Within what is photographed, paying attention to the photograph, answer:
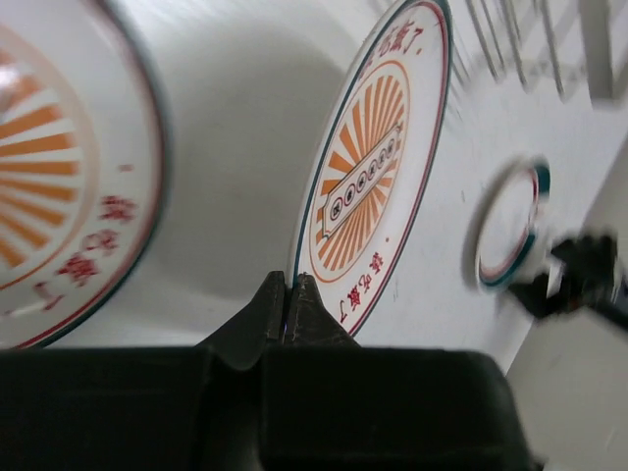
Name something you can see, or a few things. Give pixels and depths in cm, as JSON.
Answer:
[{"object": "sunburst plate", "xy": [378, 167], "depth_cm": 19.9}]

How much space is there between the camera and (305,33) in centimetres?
22.2

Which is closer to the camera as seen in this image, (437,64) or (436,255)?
(437,64)

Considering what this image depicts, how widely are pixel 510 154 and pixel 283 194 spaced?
332mm

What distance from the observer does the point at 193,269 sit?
22.9 centimetres

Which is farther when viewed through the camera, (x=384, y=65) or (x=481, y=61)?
(x=481, y=61)

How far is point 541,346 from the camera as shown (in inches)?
31.81

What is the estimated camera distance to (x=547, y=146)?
51.7 centimetres

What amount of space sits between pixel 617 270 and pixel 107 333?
1.969 ft

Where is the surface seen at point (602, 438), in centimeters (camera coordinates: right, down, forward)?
(55.2, 37.1, 71.2)

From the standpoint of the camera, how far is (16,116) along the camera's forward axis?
14.6 centimetres

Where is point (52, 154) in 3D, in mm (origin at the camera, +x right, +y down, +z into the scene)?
(-105, -35, 157)

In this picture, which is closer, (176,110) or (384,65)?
(384,65)

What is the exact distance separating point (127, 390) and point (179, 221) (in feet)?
0.621

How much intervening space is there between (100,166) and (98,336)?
94mm

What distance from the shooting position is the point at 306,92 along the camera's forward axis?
237 millimetres

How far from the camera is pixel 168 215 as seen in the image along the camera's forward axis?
0.207 metres

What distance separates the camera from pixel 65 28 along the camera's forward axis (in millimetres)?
146
